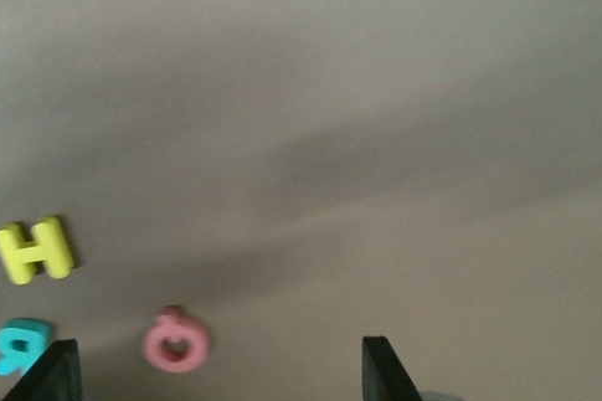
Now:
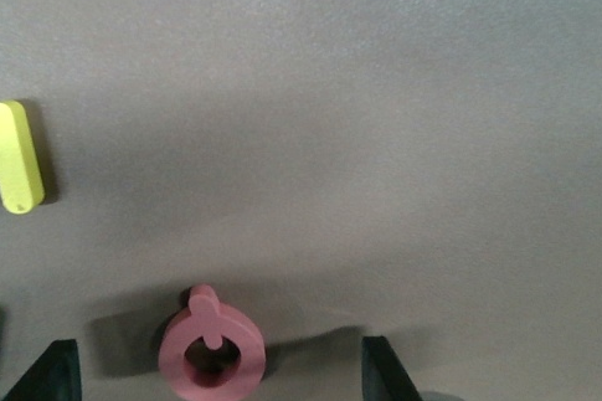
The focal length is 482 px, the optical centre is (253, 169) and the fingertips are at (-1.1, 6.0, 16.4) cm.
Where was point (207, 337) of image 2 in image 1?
[171, 336]
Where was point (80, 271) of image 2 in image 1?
[96, 302]
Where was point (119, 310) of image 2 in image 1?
[121, 322]
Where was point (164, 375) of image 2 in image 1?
[147, 357]
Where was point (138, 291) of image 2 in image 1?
[132, 310]
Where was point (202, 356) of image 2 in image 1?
[171, 346]
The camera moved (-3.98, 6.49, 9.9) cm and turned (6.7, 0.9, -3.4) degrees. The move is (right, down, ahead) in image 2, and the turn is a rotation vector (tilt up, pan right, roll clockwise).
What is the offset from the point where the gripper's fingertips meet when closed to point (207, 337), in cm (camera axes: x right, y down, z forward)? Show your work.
In image 1: (171, 336)
Lens distortion: small
With the camera's turn undone = (171, 336) rotated by (-6.7, -0.9, 3.4) degrees = (147, 397)
Shift in x = 147 - 207 = -60 px
Pixels from centre = 147 - 253 = -106 px
Depth = (focal length * move right - pixels from centre * move ahead) / shift = (482 * (-3.98) - (-106) * 9.9) / (-60) = (-1918.36 - (-1049.4)) / (-60) = -868.96 / (-60) = 14.5 cm
Right of the camera = (x - centre x) * depth / focal length = (207 - 253) * 14.5 / 482 = -1.4 cm
Down from the camera = (y - centre y) * depth / focal length = (337 - 169) * 14.5 / 482 = 5.1 cm
Offset = (right, down, depth) - fingertips = (-1.4, 5.1, 14.5) - (-1.1, 6.0, 16.4) = (-0.3, -0.9, -1.9) cm
Would closing now pinch that exact spot? maybe
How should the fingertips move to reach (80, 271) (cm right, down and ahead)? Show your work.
In image 1: (96, 302)
Lens distortion: small
With the camera's turn undone = (96, 302) rotated by (-6.7, -0.9, 3.4) degrees = (71, 355)
Shift in y = 355 - 271 = 84 px
Pixels from centre = 355 - 169 = 186 px
Depth = (focal length * move down - pixels from centre * move ahead) / shift = (482 * 6.49 - 186 * 9.9) / 84 = (3128.18 - 1841.4) / 84 = 1286.78 / 84 = 15.3 cm
Right of the camera = (x - centre x) * depth / focal length = (80 - 253) * 15.3 / 482 = -5.5 cm
Down from the camera = (y - centre y) * depth / focal length = (271 - 169) * 15.3 / 482 = 3.2 cm
Offset = (right, down, depth) - fingertips = (-5.5, 3.2, 15.3) - (-1.1, 6.0, 16.4) = (-4.4, -2.8, -1.1) cm
Would closing now pinch that exact spot? no
